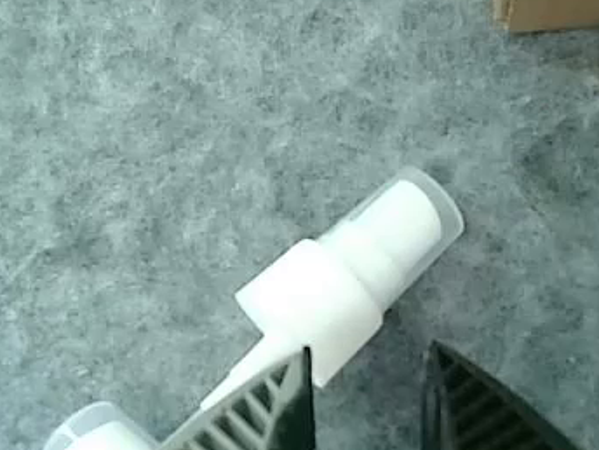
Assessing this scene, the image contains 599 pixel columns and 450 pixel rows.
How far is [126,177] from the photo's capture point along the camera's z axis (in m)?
0.166

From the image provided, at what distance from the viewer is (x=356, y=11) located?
0.164 meters

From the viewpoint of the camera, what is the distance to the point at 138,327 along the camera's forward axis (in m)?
0.156

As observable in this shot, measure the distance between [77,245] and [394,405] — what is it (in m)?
0.071

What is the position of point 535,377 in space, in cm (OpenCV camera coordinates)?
(4.2, 2.7, 13.6)

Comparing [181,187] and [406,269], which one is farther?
[181,187]

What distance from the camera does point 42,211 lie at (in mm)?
168

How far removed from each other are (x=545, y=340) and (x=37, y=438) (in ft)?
0.321

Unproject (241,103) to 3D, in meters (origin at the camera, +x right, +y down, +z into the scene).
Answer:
(-0.012, -0.024, 0.164)

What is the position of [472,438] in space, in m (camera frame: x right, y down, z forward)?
(0.023, 0.029, 0.102)

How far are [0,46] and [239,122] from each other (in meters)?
0.057

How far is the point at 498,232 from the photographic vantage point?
0.145m

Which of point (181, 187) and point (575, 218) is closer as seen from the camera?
point (575, 218)

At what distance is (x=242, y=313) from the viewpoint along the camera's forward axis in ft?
0.499

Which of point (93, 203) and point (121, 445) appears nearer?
point (121, 445)

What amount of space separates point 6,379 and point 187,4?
8.4 centimetres

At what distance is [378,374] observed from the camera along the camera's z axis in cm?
14.3

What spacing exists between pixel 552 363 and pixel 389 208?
0.041 metres

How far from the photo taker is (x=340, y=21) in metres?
0.164

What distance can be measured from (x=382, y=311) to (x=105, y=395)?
5.6cm

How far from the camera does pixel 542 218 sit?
143 mm
